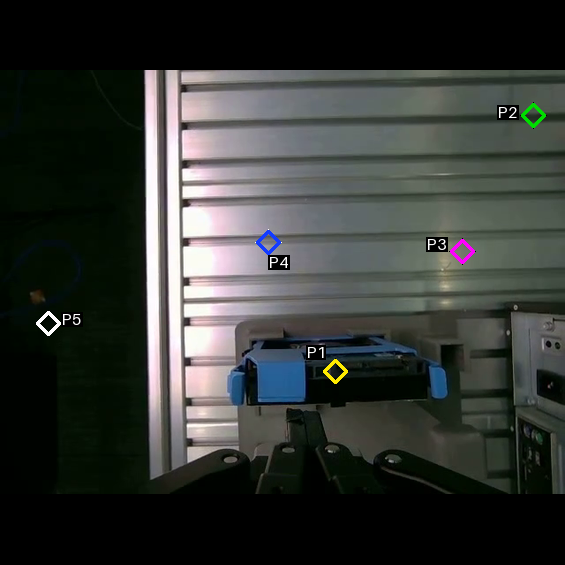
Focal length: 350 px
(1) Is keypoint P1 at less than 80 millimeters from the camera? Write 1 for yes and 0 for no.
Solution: 0
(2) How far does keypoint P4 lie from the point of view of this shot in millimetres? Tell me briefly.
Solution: Depth: 349 millimeters.
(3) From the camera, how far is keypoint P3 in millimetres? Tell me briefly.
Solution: Maybe 349 millimeters.
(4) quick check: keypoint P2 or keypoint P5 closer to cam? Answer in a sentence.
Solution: Keypoint P2 is closer.
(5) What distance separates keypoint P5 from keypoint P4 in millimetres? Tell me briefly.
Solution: Best guess: 1109 millimeters.
